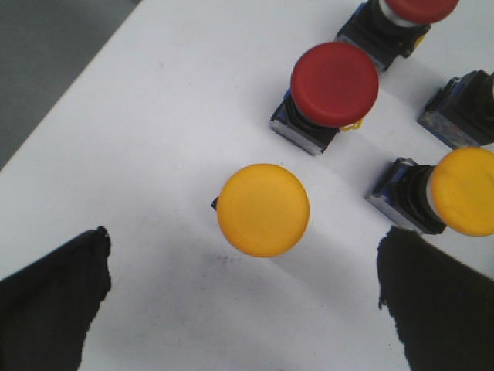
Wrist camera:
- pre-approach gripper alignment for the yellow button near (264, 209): Right: 0.008m, then up: 0.003m
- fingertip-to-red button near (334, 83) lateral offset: Right: 0.039m
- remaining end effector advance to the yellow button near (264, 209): 0.041m
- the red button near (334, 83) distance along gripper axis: 0.068m
